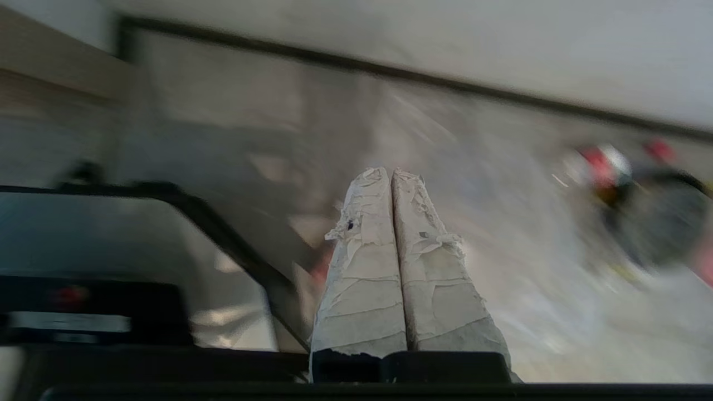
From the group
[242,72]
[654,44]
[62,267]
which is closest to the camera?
[654,44]

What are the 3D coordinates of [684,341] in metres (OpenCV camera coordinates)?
(0.626, 0.267, 0.684)

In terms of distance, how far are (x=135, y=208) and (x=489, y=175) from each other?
0.554 metres

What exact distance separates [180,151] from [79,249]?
0.259 meters

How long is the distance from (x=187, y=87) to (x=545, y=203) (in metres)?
0.678

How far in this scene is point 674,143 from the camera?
2.217ft

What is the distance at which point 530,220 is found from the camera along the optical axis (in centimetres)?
66.1

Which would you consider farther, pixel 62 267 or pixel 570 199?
pixel 570 199

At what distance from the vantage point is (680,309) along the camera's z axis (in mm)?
677

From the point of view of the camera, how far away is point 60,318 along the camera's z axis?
45.5 centimetres

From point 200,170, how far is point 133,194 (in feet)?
0.752

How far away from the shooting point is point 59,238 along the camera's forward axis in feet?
1.428

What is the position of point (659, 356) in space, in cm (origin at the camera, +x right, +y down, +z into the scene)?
(58.2, 29.6, 68.7)

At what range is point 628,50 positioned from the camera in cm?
39.0

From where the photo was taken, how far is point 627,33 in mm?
356

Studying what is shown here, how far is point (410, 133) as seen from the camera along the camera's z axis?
0.646m

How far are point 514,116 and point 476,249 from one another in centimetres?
25.0

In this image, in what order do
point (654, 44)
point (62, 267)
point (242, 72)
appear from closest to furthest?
point (654, 44), point (62, 267), point (242, 72)

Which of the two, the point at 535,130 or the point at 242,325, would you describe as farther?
the point at 535,130

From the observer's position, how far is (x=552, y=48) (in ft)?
1.384

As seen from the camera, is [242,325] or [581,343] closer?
[242,325]

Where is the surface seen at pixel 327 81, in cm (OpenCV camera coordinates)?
(-5.2, -21.4, 63.9)

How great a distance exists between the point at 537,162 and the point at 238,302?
0.552 meters
